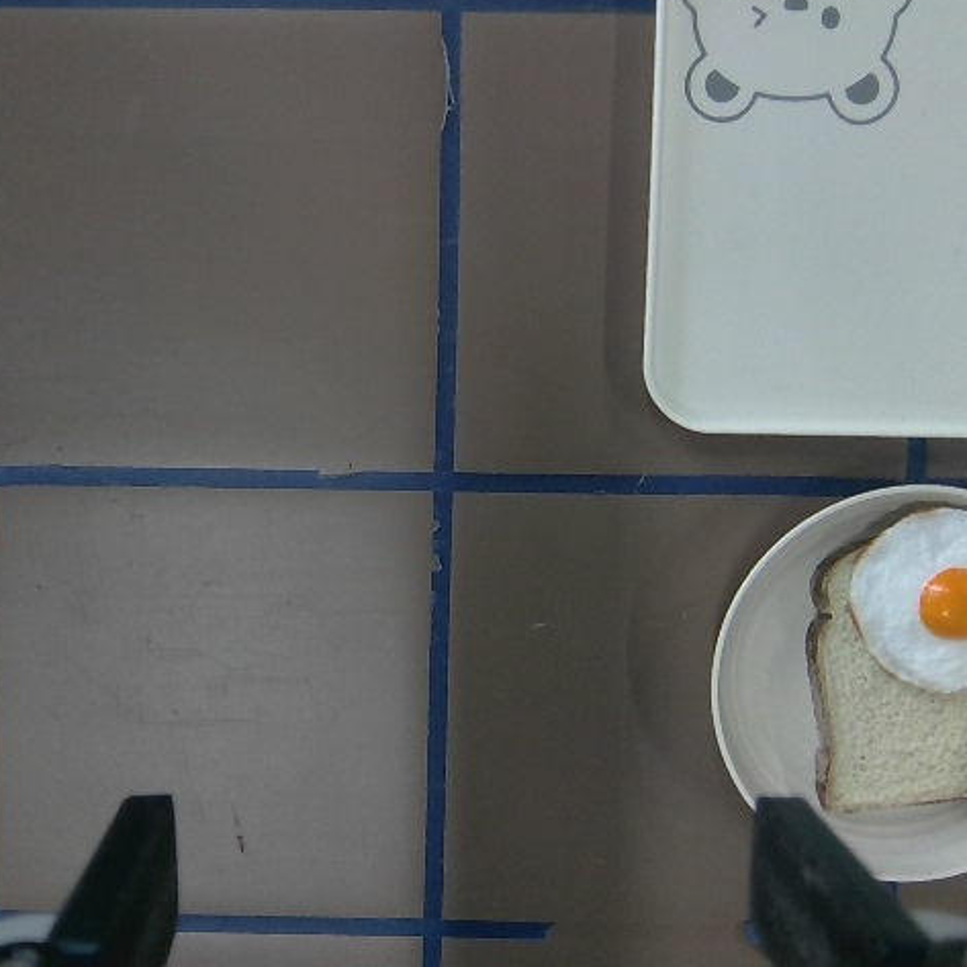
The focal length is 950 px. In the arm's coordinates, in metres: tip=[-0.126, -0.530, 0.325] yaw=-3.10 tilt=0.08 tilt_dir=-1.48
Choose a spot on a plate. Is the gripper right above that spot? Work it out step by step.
Plate: at (761, 702)
Going straight down, the gripper lands at: (416, 572)
Error right in the image ≈ 0.176 m
Error up in the image ≈ -0.069 m
Image right, in the arm's axes = (cos(yaw), sin(yaw)) = (cos(-3.10), sin(-3.10)) = (-0.999, -0.042)
Image up, in the arm's axes = (-sin(yaw), cos(yaw)) = (0.042, -0.999)
Move = error right × image right + error up × image up = 0.176 × (-0.999, -0.042) + (-0.069) × (0.042, -0.999) = (-0.179, 0.062) m
New position = tip + move = (-0.126, -0.530) + (-0.179, 0.062) = (-0.305, -0.468) m
Length of the move = √((-0.179)² + 0.062²) = 0.189 m
Lined up (within 0.02 m)? 0.189 ≥ 0.02, so no
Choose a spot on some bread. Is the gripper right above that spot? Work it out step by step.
Bread: at (902, 743)
Going straight down, the gripper lands at: (416, 572)
Error right in the image ≈ 0.241 m
Error up in the image ≈ -0.087 m
Image right, in the arm's axes = (cos(yaw), sin(yaw)) = (cos(-3.10), sin(-3.10)) = (-0.999, -0.042)
Image up, in the arm's axes = (-sin(yaw), cos(yaw)) = (0.042, -0.999)
Move = error right × image right + error up × image up = 0.241 × (-0.999, -0.042) + (-0.087) × (0.042, -0.999) = (-0.244, 0.077) m
New position = tip + move = (-0.126, -0.530) + (-0.244, 0.077) = (-0.370, -0.453) m
Length of the move = √((-0.244)² + 0.077²) = 0.256 m
Lined up (within 0.02 m)? 0.256 ≥ 0.02, so no
